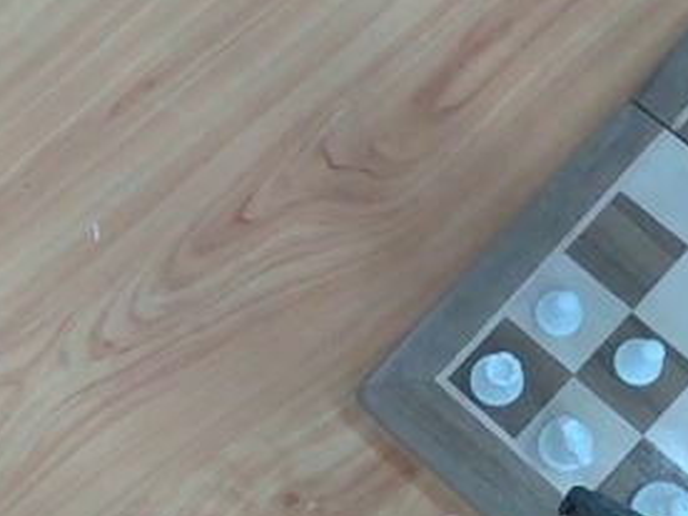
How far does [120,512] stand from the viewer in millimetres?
392

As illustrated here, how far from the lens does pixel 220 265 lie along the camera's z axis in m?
0.415

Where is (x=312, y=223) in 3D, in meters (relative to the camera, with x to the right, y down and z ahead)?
(-0.013, -0.012, 0.418)

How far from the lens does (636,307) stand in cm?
37.8

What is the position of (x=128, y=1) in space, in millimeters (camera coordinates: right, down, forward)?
(-89, -103, 446)

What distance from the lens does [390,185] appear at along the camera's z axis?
0.420 m

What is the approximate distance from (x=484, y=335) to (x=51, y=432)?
0.166 m

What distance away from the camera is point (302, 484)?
39.2 cm

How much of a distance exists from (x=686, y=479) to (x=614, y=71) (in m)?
0.159

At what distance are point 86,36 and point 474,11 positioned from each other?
0.155m

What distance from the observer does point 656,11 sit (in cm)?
43.4

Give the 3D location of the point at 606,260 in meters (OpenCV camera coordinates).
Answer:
(0.090, 0.002, 0.383)

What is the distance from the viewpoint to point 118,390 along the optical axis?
0.404m

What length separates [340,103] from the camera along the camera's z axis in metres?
0.430

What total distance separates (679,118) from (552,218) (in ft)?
0.186

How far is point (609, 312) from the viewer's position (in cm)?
37.8
